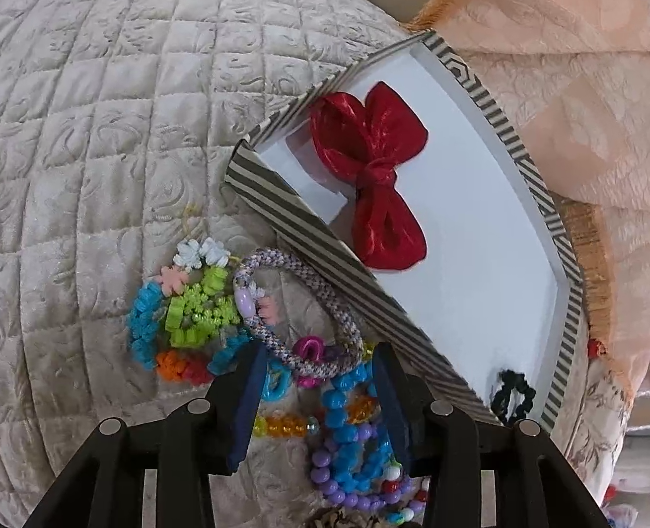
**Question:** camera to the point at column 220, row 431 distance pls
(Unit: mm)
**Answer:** Approx. 69 millimeters

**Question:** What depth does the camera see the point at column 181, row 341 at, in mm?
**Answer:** Approx. 103 millimeters

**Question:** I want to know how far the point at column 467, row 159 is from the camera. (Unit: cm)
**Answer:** Approx. 22.7 centimeters

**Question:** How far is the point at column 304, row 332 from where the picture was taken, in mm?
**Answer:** Approx. 138 millimeters

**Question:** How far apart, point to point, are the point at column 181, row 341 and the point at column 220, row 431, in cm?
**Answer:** Approx. 4.5 centimeters

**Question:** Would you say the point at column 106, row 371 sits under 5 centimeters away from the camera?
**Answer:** No

